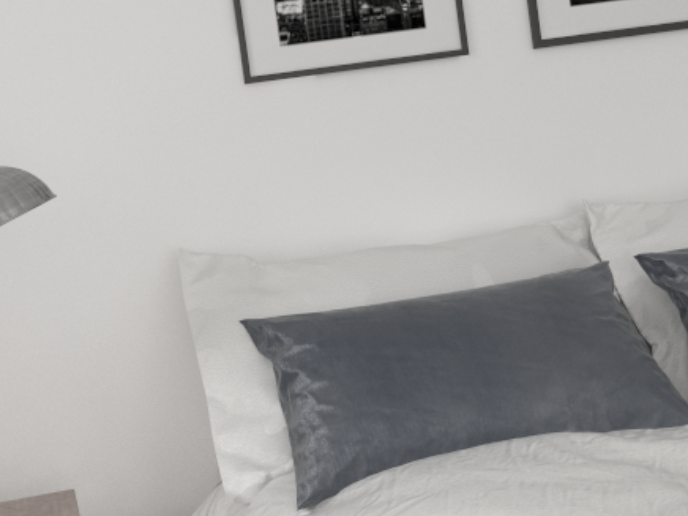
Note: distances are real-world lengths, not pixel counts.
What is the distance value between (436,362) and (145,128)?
917mm

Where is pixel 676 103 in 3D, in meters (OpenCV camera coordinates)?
(0.82, -0.38, 3.47)

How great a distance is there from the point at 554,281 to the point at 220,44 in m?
0.94

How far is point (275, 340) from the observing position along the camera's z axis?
2847 mm

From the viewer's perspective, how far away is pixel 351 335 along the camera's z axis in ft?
9.14

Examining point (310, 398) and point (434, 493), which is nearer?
point (434, 493)

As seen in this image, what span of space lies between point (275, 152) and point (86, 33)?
20.1 inches

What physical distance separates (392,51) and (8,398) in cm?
119

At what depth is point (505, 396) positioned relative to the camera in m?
2.70

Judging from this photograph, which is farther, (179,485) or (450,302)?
(179,485)

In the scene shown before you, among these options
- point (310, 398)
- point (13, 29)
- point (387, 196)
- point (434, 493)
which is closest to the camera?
point (434, 493)

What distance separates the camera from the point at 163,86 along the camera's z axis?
3.18 meters

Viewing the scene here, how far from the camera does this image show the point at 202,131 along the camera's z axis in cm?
320

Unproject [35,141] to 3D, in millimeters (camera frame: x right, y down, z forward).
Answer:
(-694, -263, 3116)

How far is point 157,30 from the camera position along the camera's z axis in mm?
3166

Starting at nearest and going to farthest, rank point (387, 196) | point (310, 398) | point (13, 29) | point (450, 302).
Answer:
point (310, 398), point (450, 302), point (13, 29), point (387, 196)

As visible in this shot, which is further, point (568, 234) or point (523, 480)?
point (568, 234)

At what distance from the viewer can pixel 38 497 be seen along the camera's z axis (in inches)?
116

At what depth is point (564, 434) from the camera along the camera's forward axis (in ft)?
8.83

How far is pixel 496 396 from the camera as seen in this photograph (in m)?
2.69

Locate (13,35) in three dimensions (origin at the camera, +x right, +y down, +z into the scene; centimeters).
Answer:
(-74, -50, 309)

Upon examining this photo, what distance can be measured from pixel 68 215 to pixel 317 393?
2.65 feet

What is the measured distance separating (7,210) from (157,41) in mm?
778
